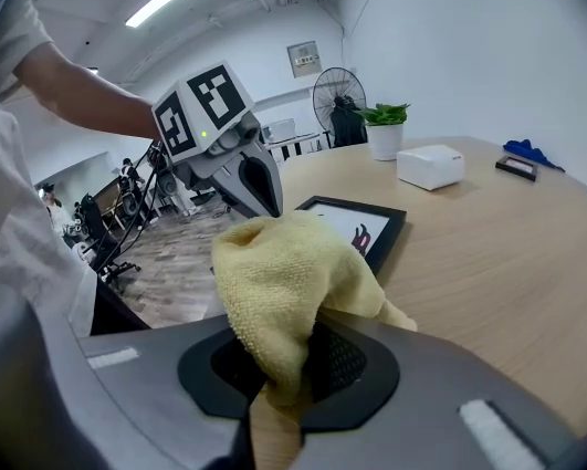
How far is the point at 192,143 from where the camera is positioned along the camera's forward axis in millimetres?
117

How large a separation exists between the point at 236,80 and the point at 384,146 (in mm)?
405

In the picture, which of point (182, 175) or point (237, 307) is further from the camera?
point (182, 175)

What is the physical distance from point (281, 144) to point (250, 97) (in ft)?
5.86

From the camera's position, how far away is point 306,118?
8.257 feet

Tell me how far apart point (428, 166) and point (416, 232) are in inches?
5.35

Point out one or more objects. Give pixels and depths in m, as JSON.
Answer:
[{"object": "cloth", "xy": [279, 270], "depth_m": 0.073}]

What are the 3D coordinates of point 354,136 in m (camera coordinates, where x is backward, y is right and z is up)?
(-2.045, 0.857, 1.376)

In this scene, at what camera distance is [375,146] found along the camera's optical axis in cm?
40.2

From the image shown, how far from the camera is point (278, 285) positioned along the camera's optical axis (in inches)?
2.83

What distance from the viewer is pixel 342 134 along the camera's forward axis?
206.9 centimetres

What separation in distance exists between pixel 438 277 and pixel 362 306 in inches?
3.38

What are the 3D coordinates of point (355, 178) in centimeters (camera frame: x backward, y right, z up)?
(-34.6, 13.8, 12.5)

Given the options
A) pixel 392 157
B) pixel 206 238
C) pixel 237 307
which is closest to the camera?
pixel 237 307

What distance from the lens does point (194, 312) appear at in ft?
3.54

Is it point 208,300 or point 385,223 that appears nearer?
point 385,223

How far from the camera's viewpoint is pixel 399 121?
325mm

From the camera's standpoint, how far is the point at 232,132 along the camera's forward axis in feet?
0.51
